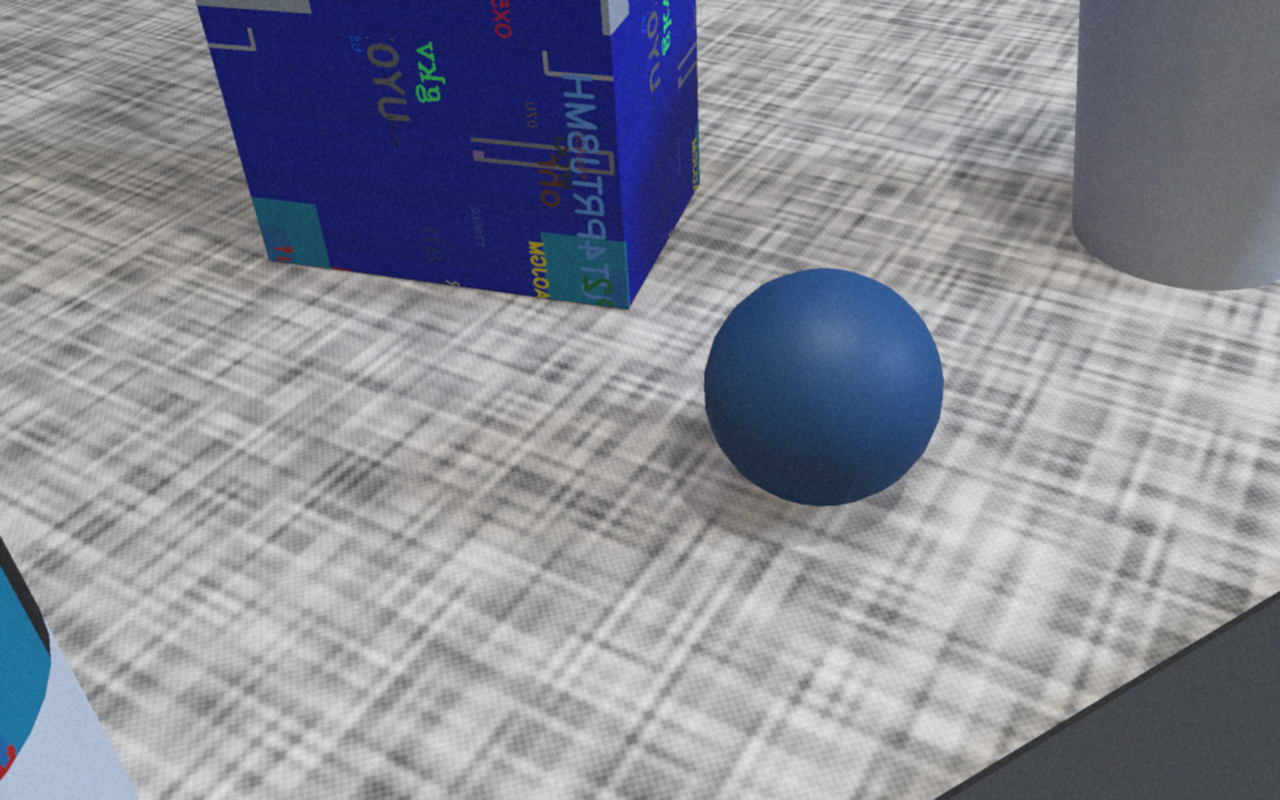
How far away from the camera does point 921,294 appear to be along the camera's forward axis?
27.6 cm

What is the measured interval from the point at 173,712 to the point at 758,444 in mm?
105

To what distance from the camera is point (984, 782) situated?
162 millimetres

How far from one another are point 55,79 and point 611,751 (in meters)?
0.34

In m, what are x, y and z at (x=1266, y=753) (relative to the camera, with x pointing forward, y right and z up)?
(0.163, 0.086, -0.048)

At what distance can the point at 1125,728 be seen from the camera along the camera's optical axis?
167 mm

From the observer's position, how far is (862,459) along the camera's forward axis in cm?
19.9

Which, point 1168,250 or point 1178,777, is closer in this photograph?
point 1178,777

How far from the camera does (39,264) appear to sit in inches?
12.08

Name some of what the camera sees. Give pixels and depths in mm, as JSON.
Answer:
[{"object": "ball", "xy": [823, 387], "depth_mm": 195}]

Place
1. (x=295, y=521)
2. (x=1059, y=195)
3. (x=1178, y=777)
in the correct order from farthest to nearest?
(x=1059, y=195), (x=295, y=521), (x=1178, y=777)

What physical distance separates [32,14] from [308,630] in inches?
14.07

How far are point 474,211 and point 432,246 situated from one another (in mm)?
17

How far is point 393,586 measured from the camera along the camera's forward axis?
0.695 ft

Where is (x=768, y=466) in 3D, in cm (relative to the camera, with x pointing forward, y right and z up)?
(20.3, 2.2, -1.1)

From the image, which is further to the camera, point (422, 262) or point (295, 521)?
point (422, 262)

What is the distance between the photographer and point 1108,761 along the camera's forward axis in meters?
0.16

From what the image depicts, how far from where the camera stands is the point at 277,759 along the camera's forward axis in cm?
18.5
